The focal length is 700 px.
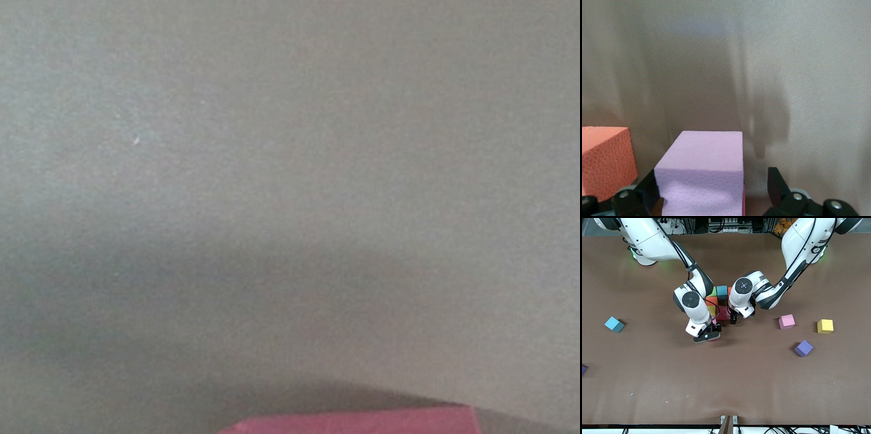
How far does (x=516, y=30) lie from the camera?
0.598ft

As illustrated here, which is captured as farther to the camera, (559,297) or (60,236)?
(60,236)

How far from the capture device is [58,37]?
215mm

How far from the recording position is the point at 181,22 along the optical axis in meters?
0.206

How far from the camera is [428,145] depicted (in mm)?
186

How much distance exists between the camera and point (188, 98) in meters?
0.204

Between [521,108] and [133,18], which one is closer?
[521,108]

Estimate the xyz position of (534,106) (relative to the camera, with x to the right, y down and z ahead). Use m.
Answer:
(0.065, -0.030, 0.180)

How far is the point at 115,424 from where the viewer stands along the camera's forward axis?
0.201 meters

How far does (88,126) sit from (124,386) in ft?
0.248

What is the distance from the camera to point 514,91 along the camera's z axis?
18.1cm

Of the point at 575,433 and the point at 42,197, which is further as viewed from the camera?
the point at 42,197

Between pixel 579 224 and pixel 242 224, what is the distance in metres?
0.092

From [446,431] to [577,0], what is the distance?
0.394 feet

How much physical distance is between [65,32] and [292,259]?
0.095m

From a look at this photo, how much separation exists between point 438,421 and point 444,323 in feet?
0.127

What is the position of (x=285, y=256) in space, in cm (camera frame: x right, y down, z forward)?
(-0.1, 1.1, 19.3)

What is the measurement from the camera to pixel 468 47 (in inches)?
7.29

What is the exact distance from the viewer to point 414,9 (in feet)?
0.622

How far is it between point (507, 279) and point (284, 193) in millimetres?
65

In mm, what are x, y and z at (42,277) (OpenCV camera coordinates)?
(-70, 18, 210)
